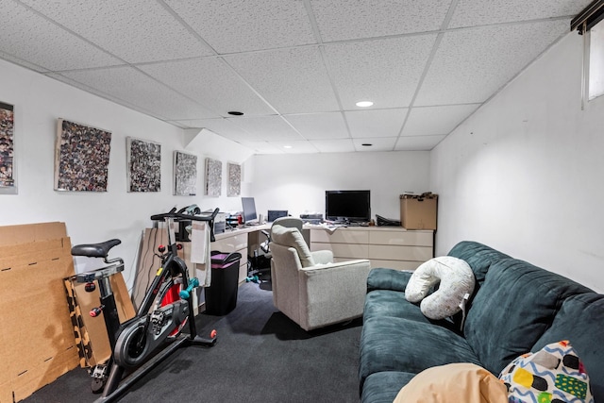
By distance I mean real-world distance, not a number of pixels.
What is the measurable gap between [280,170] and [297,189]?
522 millimetres

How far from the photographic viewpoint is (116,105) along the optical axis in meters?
2.73

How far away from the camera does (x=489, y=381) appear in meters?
0.86

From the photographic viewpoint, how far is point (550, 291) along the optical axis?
1.22 m

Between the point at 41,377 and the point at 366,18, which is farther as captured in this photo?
the point at 41,377

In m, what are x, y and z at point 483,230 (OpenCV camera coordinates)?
(1.60, 0.26, 2.49)

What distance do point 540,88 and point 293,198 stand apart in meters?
4.32

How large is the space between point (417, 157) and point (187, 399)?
191 inches

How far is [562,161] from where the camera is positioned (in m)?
1.48

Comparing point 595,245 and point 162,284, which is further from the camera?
point 162,284

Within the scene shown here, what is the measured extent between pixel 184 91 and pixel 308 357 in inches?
97.1

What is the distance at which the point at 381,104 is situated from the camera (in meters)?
2.64

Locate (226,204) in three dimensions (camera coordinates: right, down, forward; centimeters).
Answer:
(-127, 5, 478)

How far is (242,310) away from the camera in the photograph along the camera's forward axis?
11.0 ft

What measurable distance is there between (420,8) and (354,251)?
3.87 meters

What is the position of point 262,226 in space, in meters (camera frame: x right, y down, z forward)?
(-0.67, 0.42, 4.84)

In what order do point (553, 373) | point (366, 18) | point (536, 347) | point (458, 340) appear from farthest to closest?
point (458, 340) > point (366, 18) > point (536, 347) > point (553, 373)

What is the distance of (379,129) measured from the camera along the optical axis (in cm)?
362

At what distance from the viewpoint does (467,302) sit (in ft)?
6.27

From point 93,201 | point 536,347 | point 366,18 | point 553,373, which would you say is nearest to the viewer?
point 553,373

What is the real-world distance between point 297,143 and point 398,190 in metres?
2.08

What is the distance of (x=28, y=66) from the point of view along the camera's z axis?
1966 mm

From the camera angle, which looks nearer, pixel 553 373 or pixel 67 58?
pixel 553 373
